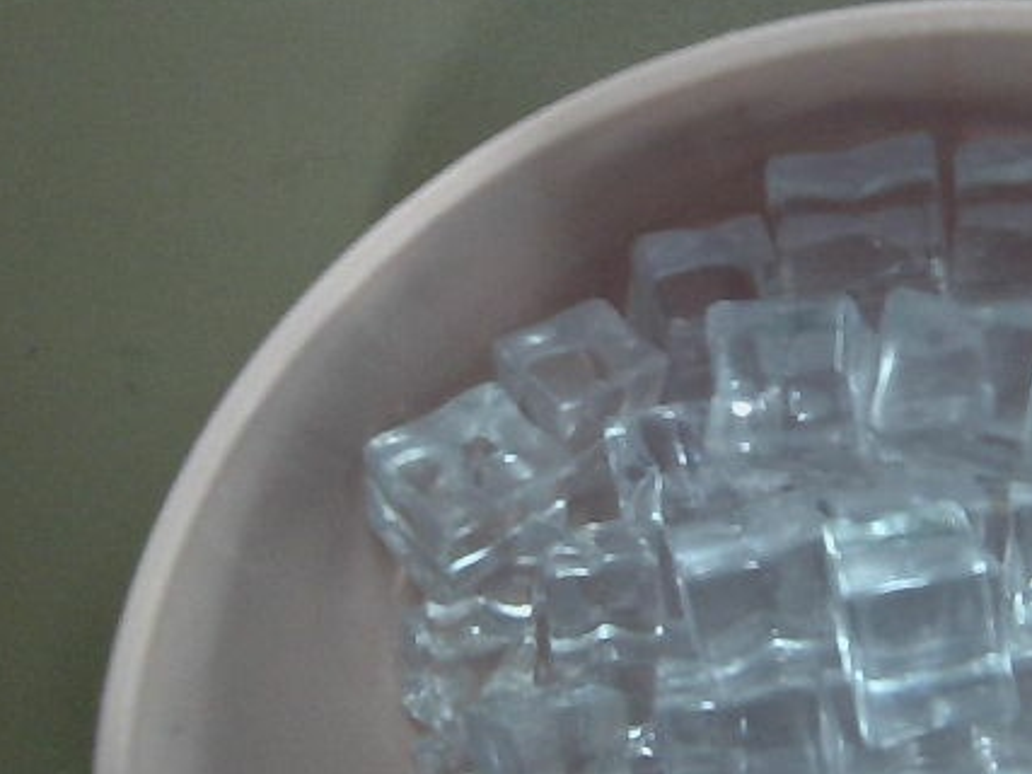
The z-distance from the camera to the ice at (460, 480) is 17.3 cm.
From the image, the width of the ice at (460, 480) is estimated at 2.9 cm.
